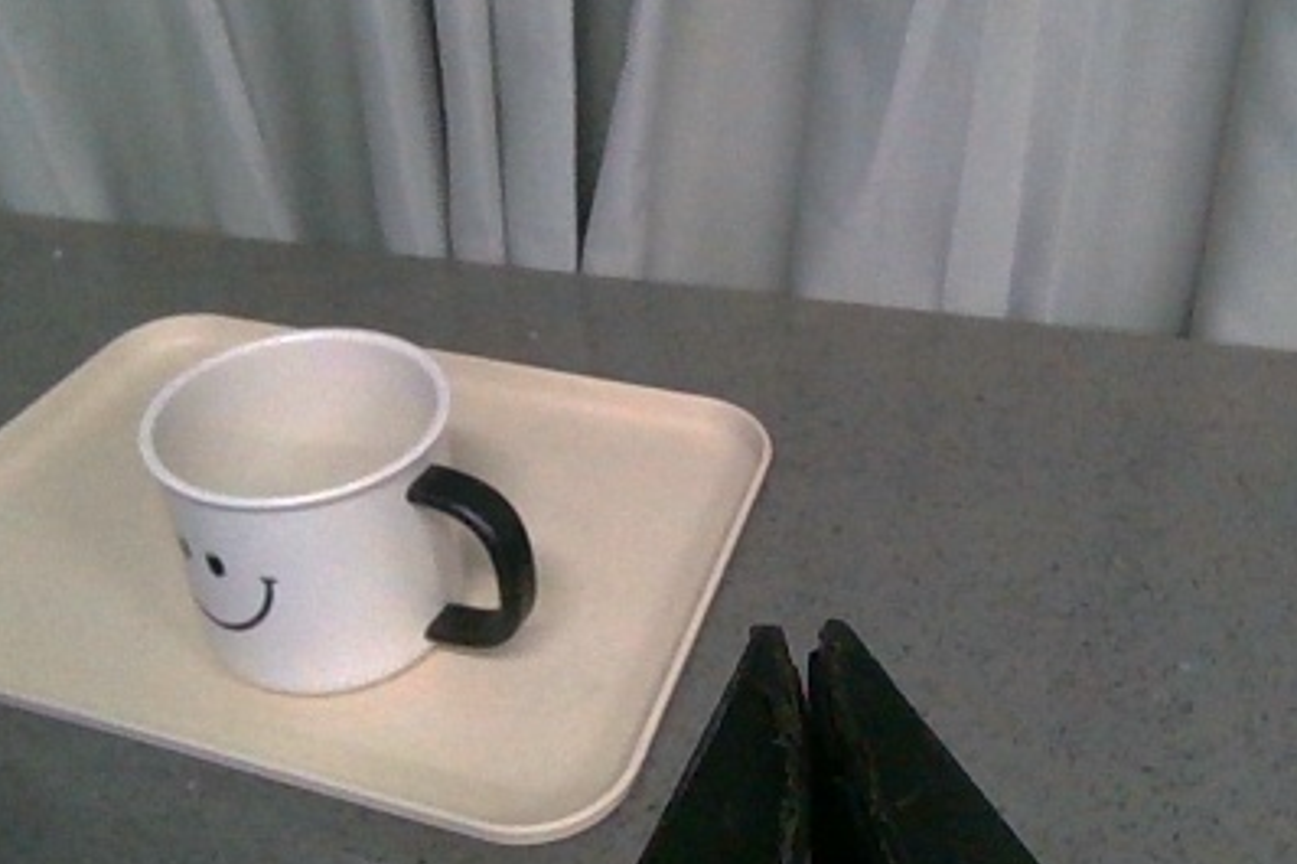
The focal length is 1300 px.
Compared to 100 millimeters, is the mug wider? -> Nope
The mug length? Tell me briefly. -> 120 millimeters or so.
Quick one: depth of the mug? Tell me briefly. -> Roughly 364 millimeters from the viewpoint.
Find the distance between the plate and the camera. Answer in a sentence. -> The plate sits about 479 millimeters away.
